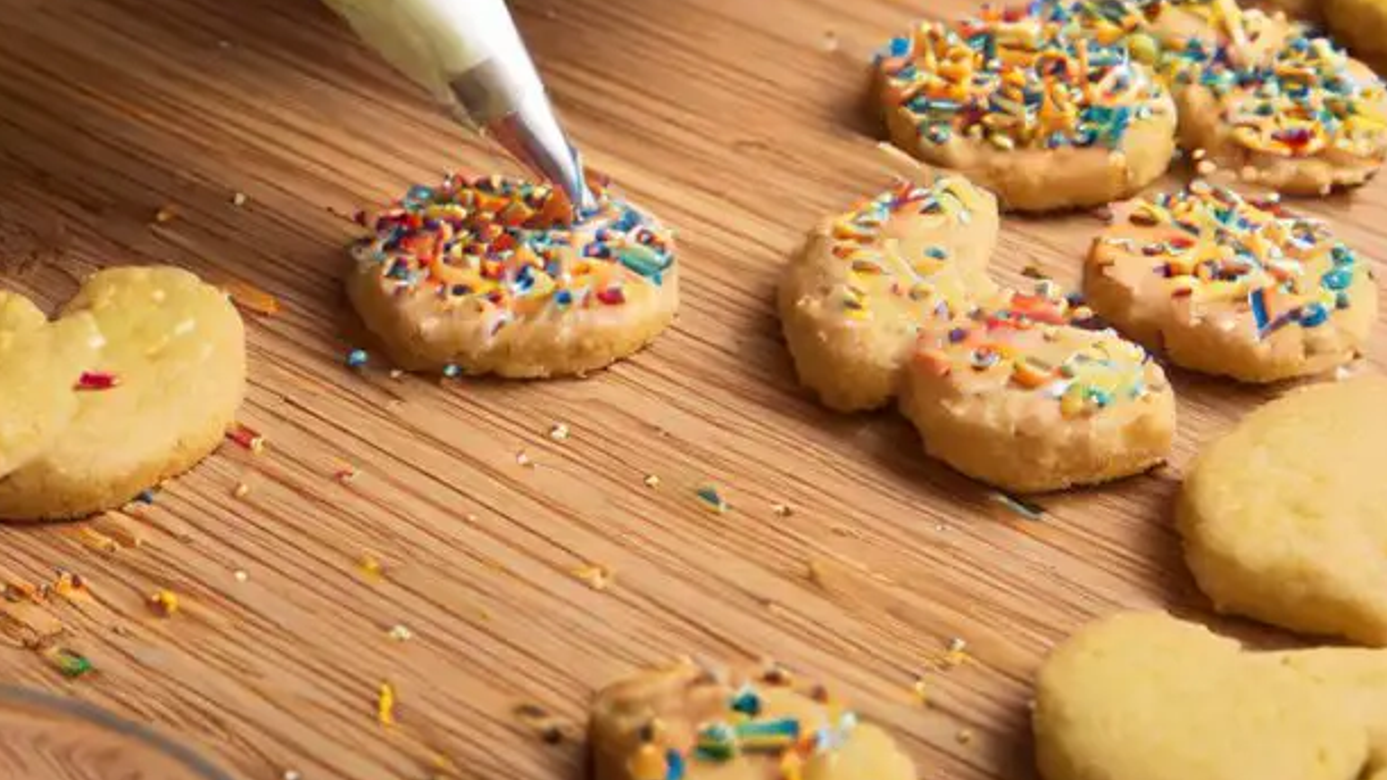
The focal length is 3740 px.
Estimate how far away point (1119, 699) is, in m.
0.511
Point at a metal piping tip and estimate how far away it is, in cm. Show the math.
Pixel: (524, 123)
Edges: (474, 69), (592, 208)
Span in pixels = √((592 − 474)² + (208 − 69)²) = 182 px
Actual span ≈ 2.9 cm
Depth = focal length × actual span ÷ span in pixels = 3740 × 2.9 ÷ 182 = 59.6 cm
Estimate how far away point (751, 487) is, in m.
0.566
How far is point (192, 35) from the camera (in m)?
0.677
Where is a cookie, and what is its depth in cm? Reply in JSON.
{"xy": [1228, 735], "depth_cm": 50.4}
